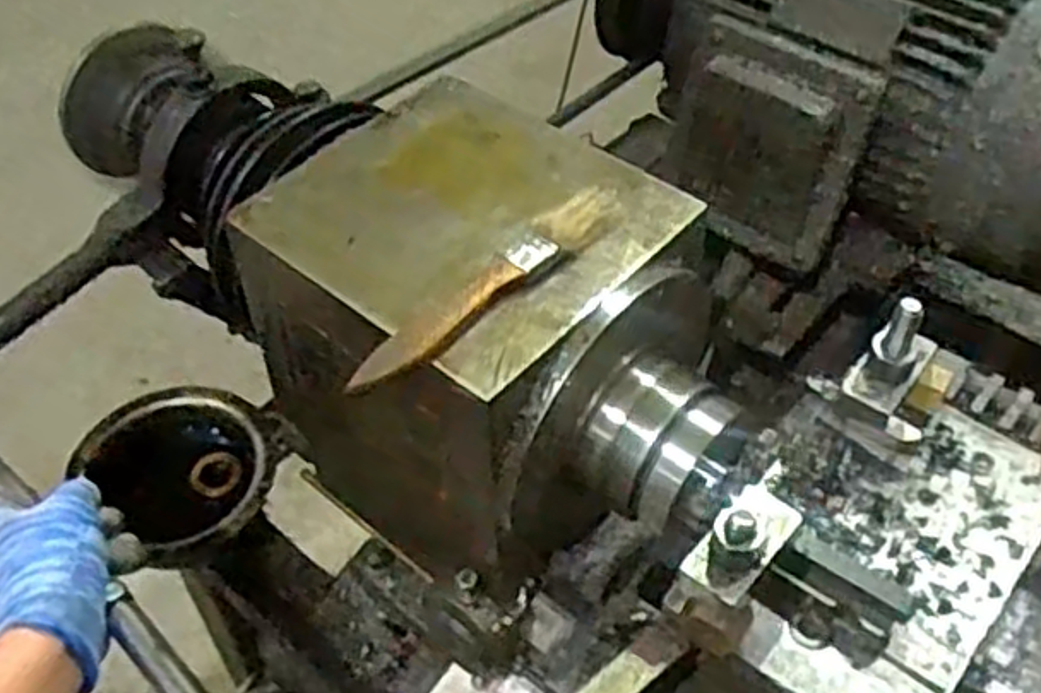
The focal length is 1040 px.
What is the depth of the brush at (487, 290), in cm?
44.1
